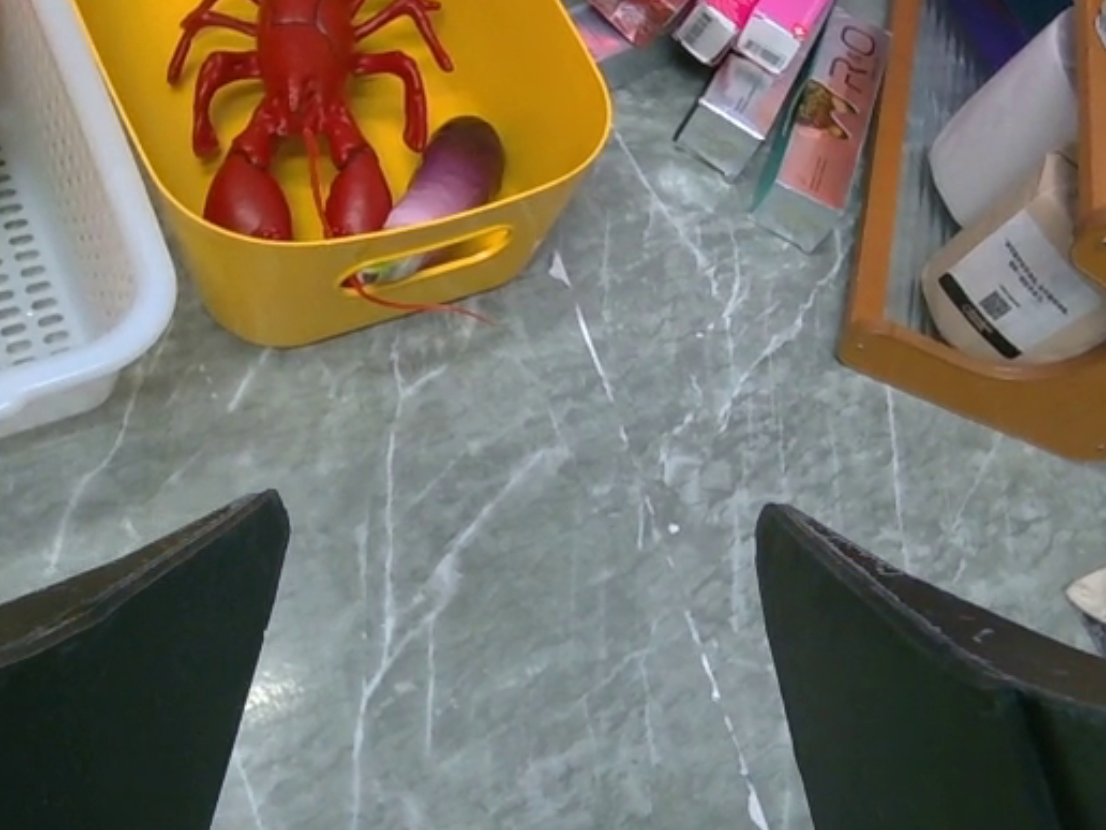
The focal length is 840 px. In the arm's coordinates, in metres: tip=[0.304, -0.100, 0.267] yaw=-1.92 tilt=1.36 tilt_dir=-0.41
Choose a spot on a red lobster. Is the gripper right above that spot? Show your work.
Red lobster: at (303, 61)
Spot straight below the gripper: (388, 711)
Offset right in the image ≈ -0.079 m
Offset up in the image ≈ 0.298 m
Image right, in the arm's axes = (cos(yaw), sin(yaw)) = (cos(-1.92), sin(-1.92)) = (-0.342, -0.940)
Image up, in the arm's axes = (-sin(yaw), cos(yaw)) = (0.940, -0.342)
Move = offset right * image right + offset up * image up = -0.079 * (-0.342, -0.940) + 0.298 * (0.940, -0.342) = (0.307, -0.028) m
Target = tip + move = (0.304, -0.100) + (0.307, -0.028) = (0.611, -0.128) m
Length of the move = sqrt(0.307^2 + (-0.028)^2) = 0.308 m
Lined up (within 0.02 m)? 0.308 >= 0.02, so no
